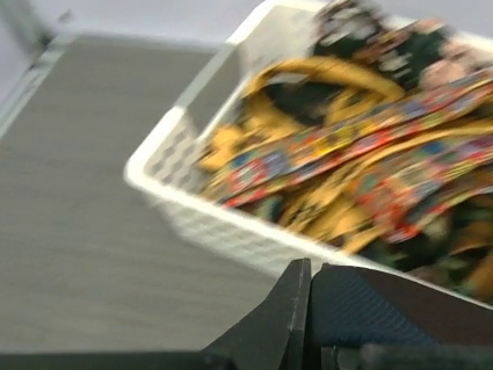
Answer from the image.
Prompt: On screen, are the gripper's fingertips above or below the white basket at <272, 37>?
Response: below

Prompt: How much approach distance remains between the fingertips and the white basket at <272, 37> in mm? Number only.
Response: 302

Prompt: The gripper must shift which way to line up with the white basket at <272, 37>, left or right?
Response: left

